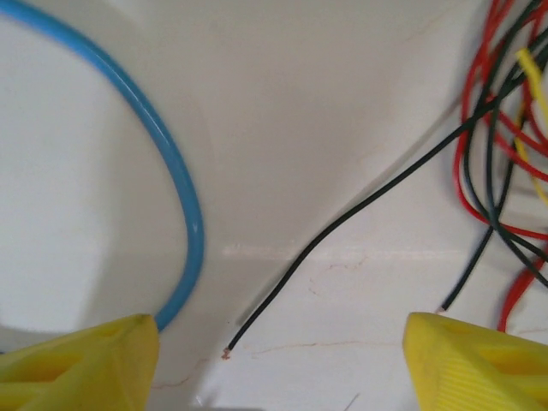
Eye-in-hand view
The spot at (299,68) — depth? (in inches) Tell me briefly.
About 6.1 inches.
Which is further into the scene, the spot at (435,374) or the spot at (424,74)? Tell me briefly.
The farther one is the spot at (424,74).
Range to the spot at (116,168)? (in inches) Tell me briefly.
Close to 6.6 inches.
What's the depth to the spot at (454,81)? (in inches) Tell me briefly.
The spot at (454,81) sits about 6.2 inches away.
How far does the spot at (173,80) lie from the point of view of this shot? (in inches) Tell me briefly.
The camera is 6.2 inches from the spot at (173,80).
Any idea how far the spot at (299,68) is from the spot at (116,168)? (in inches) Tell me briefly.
Looks like 4.0 inches.
